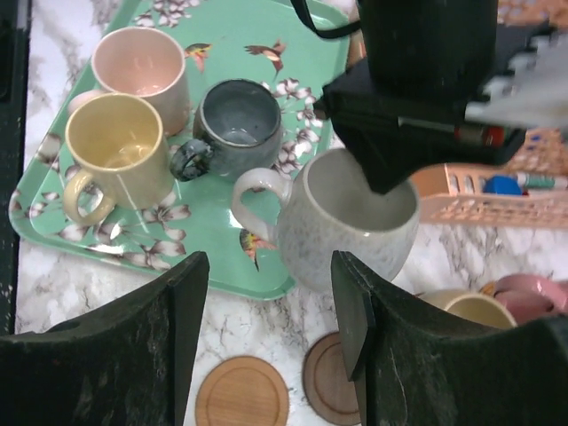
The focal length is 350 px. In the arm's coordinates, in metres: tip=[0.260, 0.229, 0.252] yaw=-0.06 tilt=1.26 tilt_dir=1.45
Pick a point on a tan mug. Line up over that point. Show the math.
Tan mug: at (115, 138)
Going straight down, the gripper lands at: (233, 313)
Error right in the picture ≈ -0.130 m
Error up in the picture ≈ 0.168 m
Picture right, in the arm's axes = (cos(yaw), sin(yaw)) = (cos(-0.06), sin(-0.06)) = (0.998, -0.060)
Picture up, in the arm's axes = (-sin(yaw), cos(yaw)) = (0.060, 0.998)
Move = error right × picture right + error up × picture up = -0.130 × (0.998, -0.060) + 0.168 × (0.060, 0.998) = (-0.120, 0.175) m
Goal = tip + move = (0.260, 0.229) + (-0.120, 0.175) = (0.140, 0.404) m
Length of the move = √((-0.120)² + 0.175²) = 0.212 m
Lined up to begin with (within 0.02 m)? 0.212 ≥ 0.02, so no
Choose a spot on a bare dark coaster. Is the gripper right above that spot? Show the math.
Bare dark coaster: at (330, 392)
Going straight down, the gripper lands at: (233, 313)
Error right in the picture ≈ 0.101 m
Error up in the picture ≈ -0.078 m
Picture right, in the arm's axes = (cos(yaw), sin(yaw)) = (cos(-0.06), sin(-0.06)) = (0.998, -0.060)
Picture up, in the arm's axes = (-sin(yaw), cos(yaw)) = (0.060, 0.998)
Move = error right × picture right + error up × picture up = 0.101 × (0.998, -0.060) + (-0.078) × (0.060, 0.998) = (0.096, -0.084) m
Goal = tip + move = (0.260, 0.229) + (0.096, -0.084) = (0.356, 0.145) m
Length of the move = √(0.096² + (-0.084)²) = 0.128 m
Lined up (within 0.02 m)? 0.128 ≥ 0.02, so no
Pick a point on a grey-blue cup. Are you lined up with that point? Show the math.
Grey-blue cup: at (237, 122)
Going straight down, the gripper lands at: (233, 313)
Error right in the picture ≈ -0.007 m
Error up in the picture ≈ 0.211 m
Picture right, in the arm's axes = (cos(yaw), sin(yaw)) = (cos(-0.06), sin(-0.06)) = (0.998, -0.060)
Picture up, in the arm's axes = (-sin(yaw), cos(yaw)) = (0.060, 0.998)
Move = error right × picture right + error up × picture up = -0.007 × (0.998, -0.060) + 0.211 × (0.060, 0.998) = (0.006, 0.211) m
Goal = tip + move = (0.260, 0.229) + (0.006, 0.211) = (0.266, 0.440) m
Length of the move = √(0.006² + 0.211²) = 0.211 m
Lined up (within 0.02 m)? 0.211 ≥ 0.02, so no
